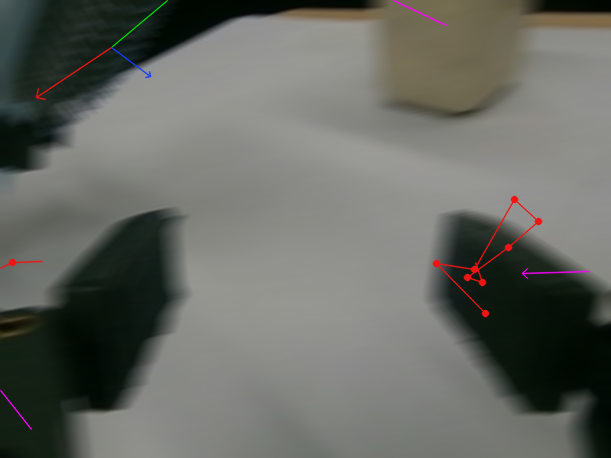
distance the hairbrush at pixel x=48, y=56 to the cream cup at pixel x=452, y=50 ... 0.223 m
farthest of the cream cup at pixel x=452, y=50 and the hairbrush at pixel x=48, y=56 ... The cream cup
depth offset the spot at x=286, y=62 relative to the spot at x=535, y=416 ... 0.295 m
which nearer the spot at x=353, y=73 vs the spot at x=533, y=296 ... The spot at x=533, y=296
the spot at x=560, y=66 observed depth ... 0.329 m
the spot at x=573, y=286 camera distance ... 0.072 m
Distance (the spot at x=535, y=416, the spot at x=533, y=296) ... 0.094 m
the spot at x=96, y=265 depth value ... 0.071 m
